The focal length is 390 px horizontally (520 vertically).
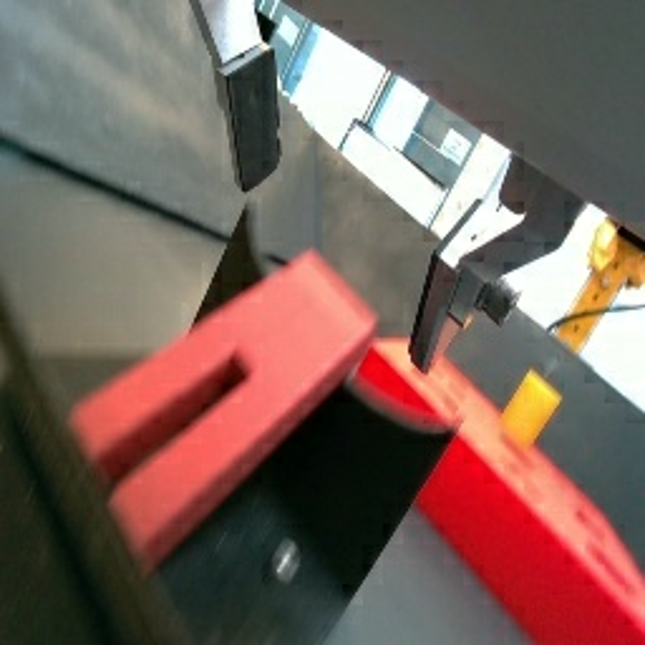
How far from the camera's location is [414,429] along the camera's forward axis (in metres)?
0.144

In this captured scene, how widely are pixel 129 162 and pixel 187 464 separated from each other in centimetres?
28.1

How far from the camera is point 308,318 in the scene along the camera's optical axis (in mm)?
150

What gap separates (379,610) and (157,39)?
0.405m

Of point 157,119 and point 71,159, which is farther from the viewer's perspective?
point 157,119

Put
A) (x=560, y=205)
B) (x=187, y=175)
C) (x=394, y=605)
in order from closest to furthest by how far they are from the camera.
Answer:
1. (x=560, y=205)
2. (x=394, y=605)
3. (x=187, y=175)

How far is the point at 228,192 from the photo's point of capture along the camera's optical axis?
443mm

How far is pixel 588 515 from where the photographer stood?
0.352 metres

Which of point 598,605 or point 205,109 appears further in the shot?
point 205,109

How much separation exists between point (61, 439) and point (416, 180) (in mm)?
2662

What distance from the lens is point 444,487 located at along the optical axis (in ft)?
0.861

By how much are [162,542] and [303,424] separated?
0.234 feet

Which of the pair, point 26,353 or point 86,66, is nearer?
point 26,353

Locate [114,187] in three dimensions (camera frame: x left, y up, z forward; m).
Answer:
(0.162, 0.082, 0.316)

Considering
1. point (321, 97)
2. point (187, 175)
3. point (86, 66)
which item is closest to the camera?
point (86, 66)

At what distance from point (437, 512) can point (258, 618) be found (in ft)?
0.578

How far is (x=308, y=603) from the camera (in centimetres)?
13.9

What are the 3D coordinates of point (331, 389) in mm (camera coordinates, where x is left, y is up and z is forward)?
(-6, -19, 146)

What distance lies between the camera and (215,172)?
427mm

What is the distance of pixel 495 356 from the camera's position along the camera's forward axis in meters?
0.530

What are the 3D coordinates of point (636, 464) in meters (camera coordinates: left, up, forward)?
(-0.376, -0.125, 0.457)

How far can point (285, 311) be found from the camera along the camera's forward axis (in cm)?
15.0

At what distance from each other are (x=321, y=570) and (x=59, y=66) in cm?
31.3
